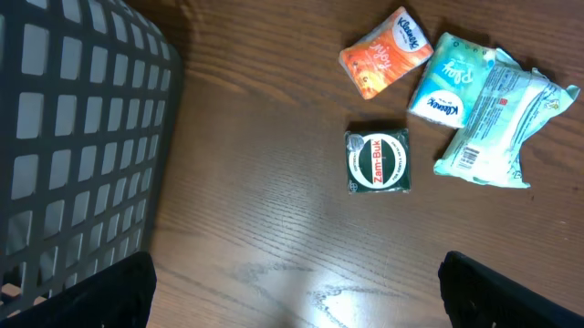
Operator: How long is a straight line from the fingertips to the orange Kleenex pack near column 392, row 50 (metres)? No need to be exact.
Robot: 0.24 metres
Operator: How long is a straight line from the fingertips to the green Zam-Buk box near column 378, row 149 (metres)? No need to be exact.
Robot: 0.22 metres
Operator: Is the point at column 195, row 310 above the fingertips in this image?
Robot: no
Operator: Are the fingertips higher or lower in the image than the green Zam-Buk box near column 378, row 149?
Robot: lower
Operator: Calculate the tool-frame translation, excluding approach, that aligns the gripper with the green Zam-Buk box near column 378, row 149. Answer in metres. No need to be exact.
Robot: 0.08 metres right / 0.04 metres down
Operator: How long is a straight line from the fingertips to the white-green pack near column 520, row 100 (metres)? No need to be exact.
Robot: 0.27 metres
